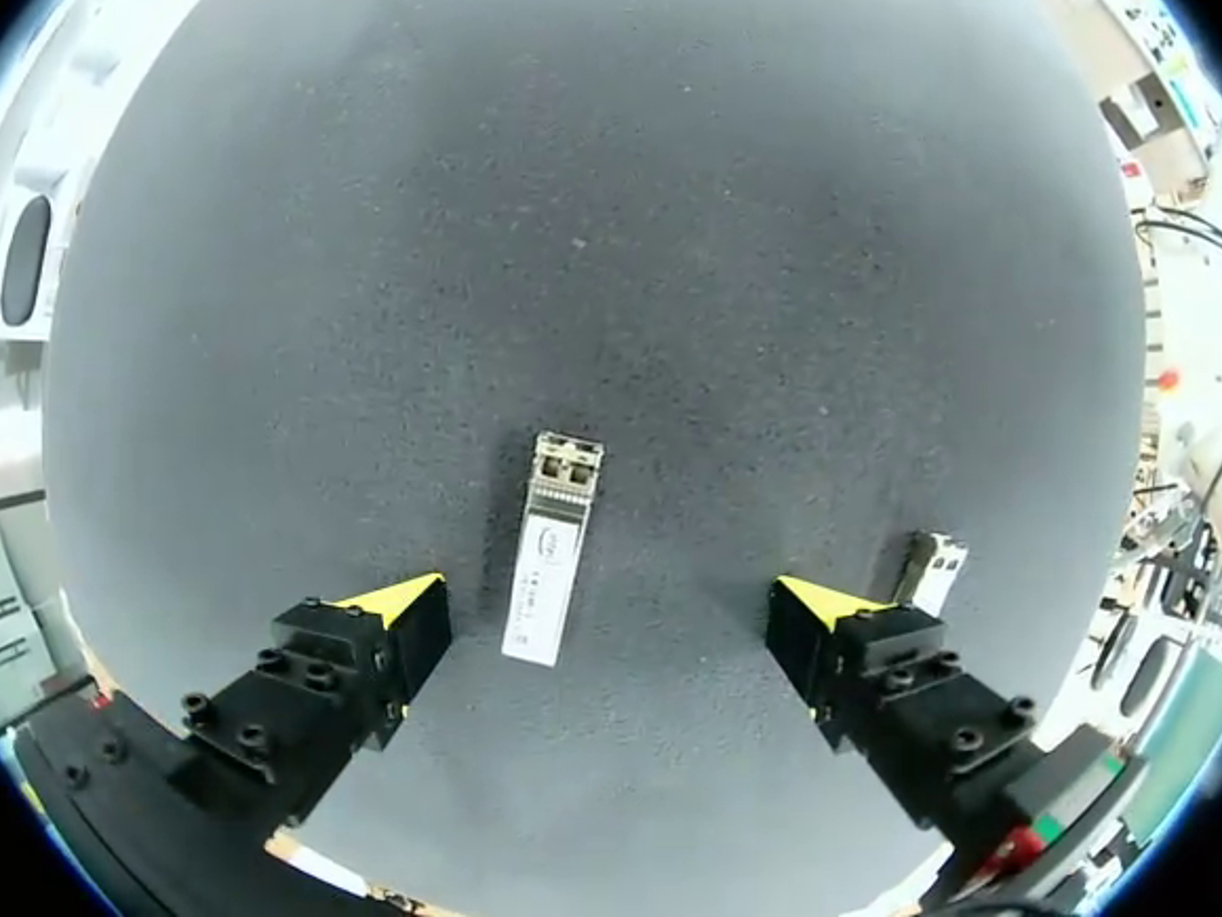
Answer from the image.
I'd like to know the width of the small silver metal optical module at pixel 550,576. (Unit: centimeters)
1.3 centimeters

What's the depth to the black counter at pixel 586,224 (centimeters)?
9.9 centimeters

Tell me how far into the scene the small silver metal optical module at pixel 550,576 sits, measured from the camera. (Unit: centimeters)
9.2 centimeters

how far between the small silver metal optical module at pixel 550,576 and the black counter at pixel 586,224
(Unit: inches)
3.2 inches

